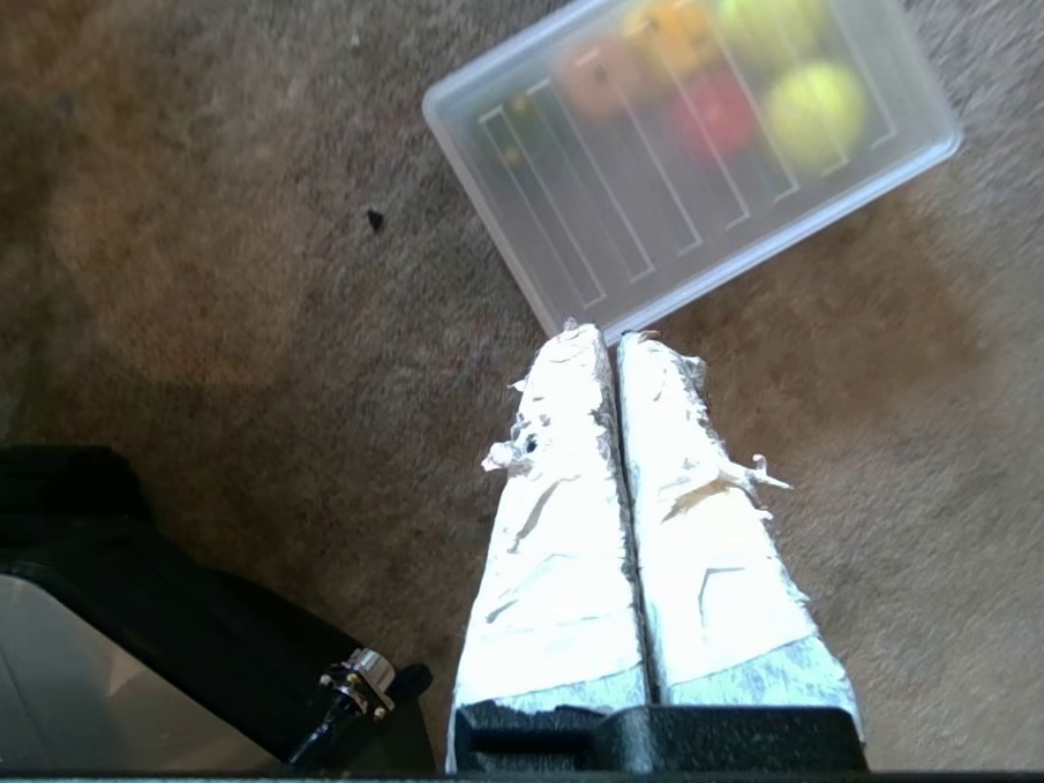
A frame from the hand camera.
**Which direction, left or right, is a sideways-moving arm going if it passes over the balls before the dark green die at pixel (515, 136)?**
left

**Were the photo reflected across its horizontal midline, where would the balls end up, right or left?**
right

